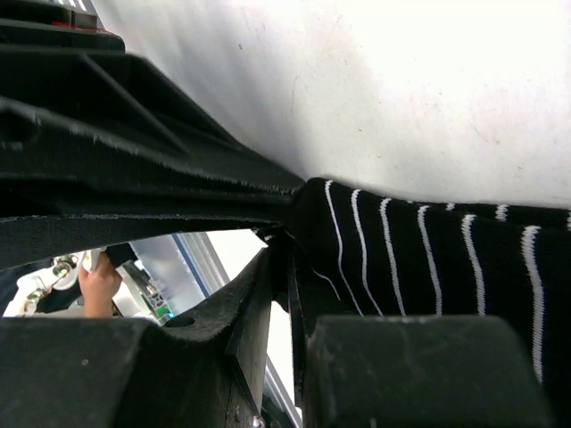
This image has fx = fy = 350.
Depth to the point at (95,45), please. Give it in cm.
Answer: 11.6 cm
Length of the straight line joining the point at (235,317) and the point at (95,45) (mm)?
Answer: 102 mm
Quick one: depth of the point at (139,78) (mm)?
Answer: 126 mm
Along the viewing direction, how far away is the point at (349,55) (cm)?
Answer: 8.5 cm
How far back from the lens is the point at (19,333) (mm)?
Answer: 34 mm
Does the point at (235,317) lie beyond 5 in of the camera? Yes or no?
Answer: No
